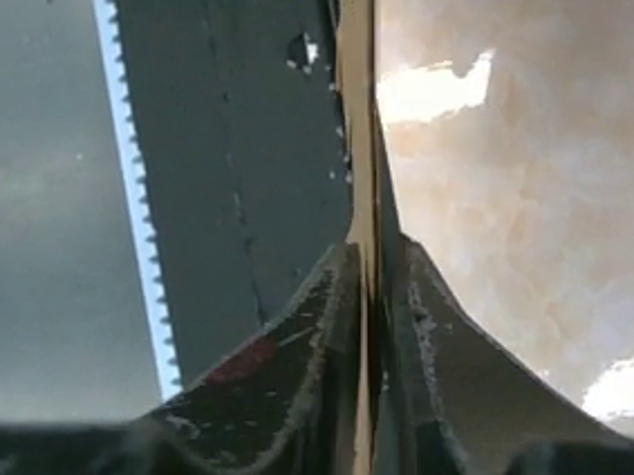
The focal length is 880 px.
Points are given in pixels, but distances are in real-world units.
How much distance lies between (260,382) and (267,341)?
11 millimetres

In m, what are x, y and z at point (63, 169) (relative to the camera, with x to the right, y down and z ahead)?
(-0.139, -0.039, 0.499)

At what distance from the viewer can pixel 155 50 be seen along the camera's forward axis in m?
0.47

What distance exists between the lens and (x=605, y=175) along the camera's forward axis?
0.39 m

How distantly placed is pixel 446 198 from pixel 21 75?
253 mm

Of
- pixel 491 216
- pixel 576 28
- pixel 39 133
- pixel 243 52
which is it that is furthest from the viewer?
pixel 39 133

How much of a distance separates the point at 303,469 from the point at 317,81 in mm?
376

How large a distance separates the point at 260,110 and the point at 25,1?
157 millimetres

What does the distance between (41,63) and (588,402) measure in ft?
1.12

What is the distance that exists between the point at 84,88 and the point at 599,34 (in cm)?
27.6

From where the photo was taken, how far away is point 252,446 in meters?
0.07

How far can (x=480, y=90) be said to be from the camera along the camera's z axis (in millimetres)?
410

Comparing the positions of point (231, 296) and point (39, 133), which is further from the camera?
point (39, 133)

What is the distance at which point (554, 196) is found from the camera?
1.324 feet

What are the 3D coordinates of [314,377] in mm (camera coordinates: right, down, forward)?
(0, 14, 93)

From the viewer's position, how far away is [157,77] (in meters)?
0.47

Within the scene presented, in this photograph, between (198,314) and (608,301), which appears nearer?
(608,301)

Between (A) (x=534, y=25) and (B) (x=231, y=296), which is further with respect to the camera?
(B) (x=231, y=296)

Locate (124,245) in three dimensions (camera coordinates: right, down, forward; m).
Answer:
(-0.103, 0.003, 0.491)

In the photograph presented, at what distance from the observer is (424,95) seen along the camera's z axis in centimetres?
42.2

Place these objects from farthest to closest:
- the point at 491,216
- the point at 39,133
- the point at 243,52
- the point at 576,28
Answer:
the point at 39,133
the point at 243,52
the point at 491,216
the point at 576,28

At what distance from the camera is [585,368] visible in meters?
0.41

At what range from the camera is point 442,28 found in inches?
16.29
